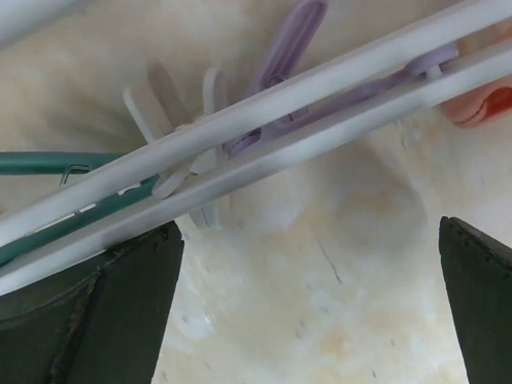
1. Gripper needs to go left or right to reach the teal clip at x=0, y=164?
(a) left
(b) right
(a)
2. How far in front of the tool tip does the teal clip at x=0, y=164 sit along the gripper's pointing direction, ignoring sideways offset, in inches?
0.8 inches.
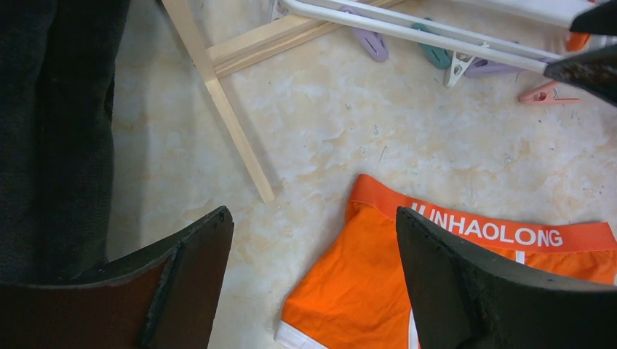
3. Gripper needs to go left or right to reach the teal clip at x=438, y=56?
(a) right
(b) left
(a)
4. How far in front of the tool tip does the underwear at x=345, y=307 sit along the gripper's pointing direction, ignoring sideways offset?
(a) 6.0 inches
(b) 2.8 inches
(c) 0.6 inches
(d) 1.3 inches
(c)
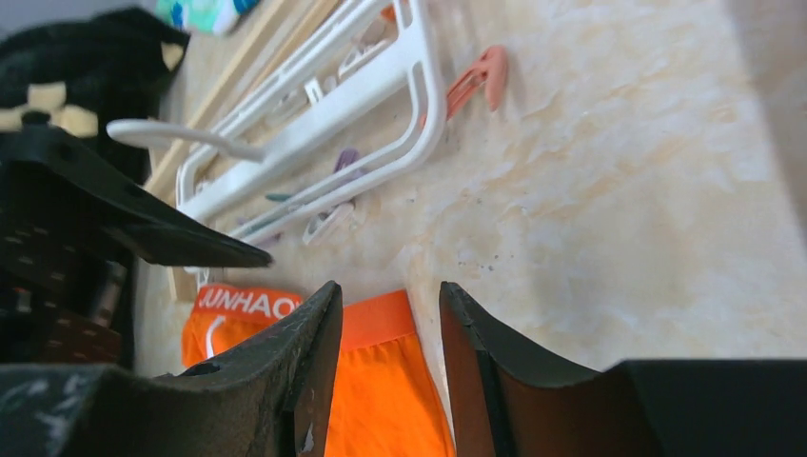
5. Gripper needs to go left or right to reach the salmon-pink clip at x=485, y=71?
(a) right
(b) left
(a)
6. How far in front of the tool tip does the salmon-pink clip at x=485, y=71 sit along the gripper's pointing direction, ignoring sideways offset?
(a) 3.2 inches
(b) 6.0 inches
(b)
